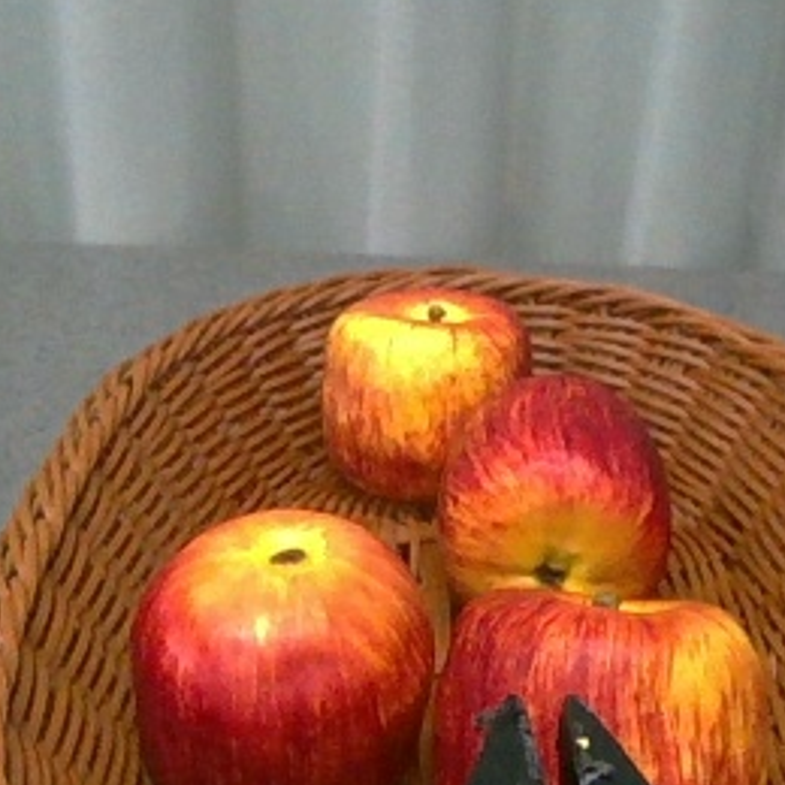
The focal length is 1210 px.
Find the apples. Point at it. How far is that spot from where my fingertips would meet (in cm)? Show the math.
Where the fingertips would meet: pixel (515, 719), depth ≈ 10.2 cm
Apples: pixel (288, 671), depth ≈ 24.5 cm
Forward = object depth - fingertip depth = 24.5 - 10.2 = 14.3 cm
Right of the fingertips ≈ -3.4 cm
Down from the fingertips ≈ 2.1 cm
Distance = √(forward² + right² + down²) = √(14.3² + (-3.4)² + 2.1²) = 14.8 cm
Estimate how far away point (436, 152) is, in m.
0.646
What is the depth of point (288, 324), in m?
0.424
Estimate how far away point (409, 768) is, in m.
0.275
